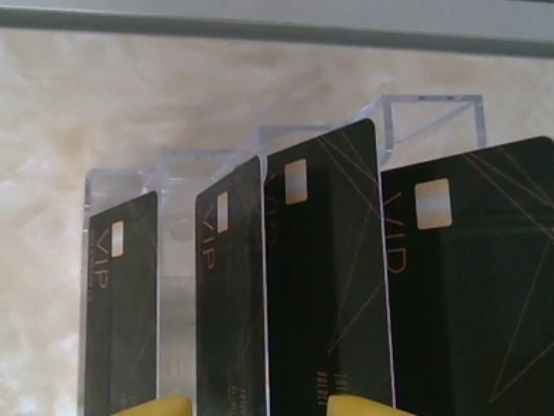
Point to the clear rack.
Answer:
(434, 122)

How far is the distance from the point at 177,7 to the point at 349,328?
172mm

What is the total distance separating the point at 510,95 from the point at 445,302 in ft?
0.503

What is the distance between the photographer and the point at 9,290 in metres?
0.191

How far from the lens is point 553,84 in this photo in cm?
25.0

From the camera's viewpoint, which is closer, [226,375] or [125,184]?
[226,375]

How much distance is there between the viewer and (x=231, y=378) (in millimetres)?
144

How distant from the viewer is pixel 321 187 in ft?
0.448

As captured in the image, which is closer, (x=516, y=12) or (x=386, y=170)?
(x=386, y=170)

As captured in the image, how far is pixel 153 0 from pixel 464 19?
0.474 ft

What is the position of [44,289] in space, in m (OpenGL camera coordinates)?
(-0.082, -0.029, -0.193)

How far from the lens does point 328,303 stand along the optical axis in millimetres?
132

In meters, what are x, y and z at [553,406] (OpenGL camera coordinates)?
(0.053, -0.038, -0.108)

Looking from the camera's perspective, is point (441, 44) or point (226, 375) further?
point (441, 44)

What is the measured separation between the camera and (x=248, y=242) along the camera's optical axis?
14.2 centimetres

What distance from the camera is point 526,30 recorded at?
0.885ft

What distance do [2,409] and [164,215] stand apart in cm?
9.3

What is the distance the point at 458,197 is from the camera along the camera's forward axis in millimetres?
125
